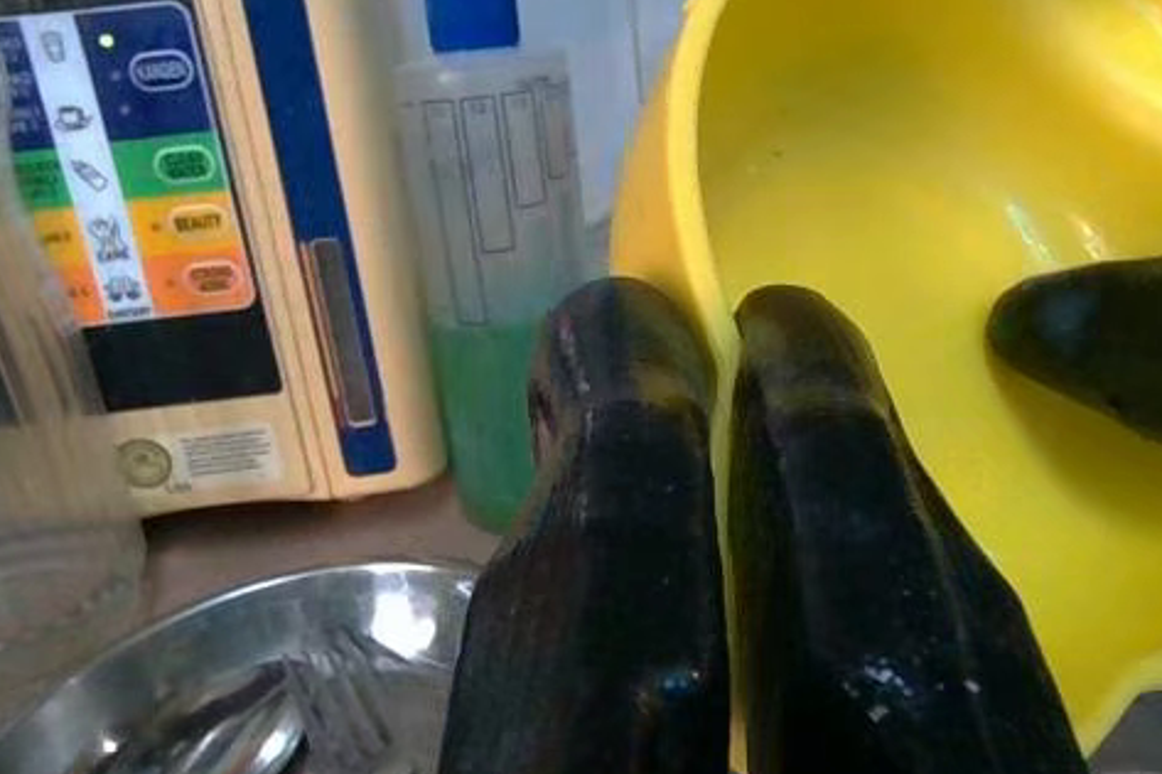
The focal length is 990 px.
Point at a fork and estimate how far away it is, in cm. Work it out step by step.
Location: (364, 767)
Endpoints: (311, 750), (392, 730)
Apparent size = sqrt((392 - 311)^2 + (750 - 730)^2) = 83 px
Real size ≈ 2.1 cm
Distance from the camera = focal length * real size / apparent size = 990 * 2.1 / 83 = 25.0 cm
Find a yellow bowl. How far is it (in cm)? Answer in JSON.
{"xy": [949, 89], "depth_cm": 17.6}
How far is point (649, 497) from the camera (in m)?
0.065
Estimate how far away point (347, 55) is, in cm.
31.1
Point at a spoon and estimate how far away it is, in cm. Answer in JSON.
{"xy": [222, 740], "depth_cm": 25.9}
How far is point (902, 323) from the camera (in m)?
0.169
